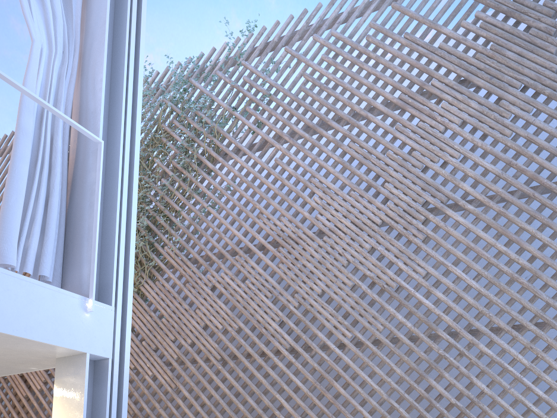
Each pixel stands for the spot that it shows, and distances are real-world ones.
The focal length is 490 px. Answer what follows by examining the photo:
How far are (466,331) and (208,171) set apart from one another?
2303 millimetres

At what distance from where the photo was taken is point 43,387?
3904 mm

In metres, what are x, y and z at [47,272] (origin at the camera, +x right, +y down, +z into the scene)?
(-0.68, 0.18, 1.49)

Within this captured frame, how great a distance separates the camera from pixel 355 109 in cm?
366

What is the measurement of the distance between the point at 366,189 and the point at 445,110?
0.61 metres

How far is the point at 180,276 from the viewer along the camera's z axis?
12.5 ft

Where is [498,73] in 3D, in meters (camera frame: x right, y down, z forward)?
(1.27, -0.72, 3.30)

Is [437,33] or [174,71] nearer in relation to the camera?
[437,33]

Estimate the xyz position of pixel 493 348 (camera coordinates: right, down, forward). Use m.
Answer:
(1.62, 0.97, 3.56)

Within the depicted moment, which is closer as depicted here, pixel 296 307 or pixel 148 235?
pixel 296 307

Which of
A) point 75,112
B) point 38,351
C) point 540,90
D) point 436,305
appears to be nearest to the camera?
point 38,351

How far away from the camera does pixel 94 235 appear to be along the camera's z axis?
1.56m

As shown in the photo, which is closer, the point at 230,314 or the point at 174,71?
the point at 230,314

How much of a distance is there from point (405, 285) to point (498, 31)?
5.06 ft

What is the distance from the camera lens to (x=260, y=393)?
3.02 meters

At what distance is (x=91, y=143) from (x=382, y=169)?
2.05 m

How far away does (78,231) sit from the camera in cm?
163

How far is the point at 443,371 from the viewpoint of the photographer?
2608 millimetres

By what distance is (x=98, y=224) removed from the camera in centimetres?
157

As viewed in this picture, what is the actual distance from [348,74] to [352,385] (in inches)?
82.0

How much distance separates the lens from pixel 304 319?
123 inches

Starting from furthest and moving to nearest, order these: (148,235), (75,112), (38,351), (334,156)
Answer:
(148,235), (334,156), (75,112), (38,351)

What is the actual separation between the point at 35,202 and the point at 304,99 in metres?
2.64
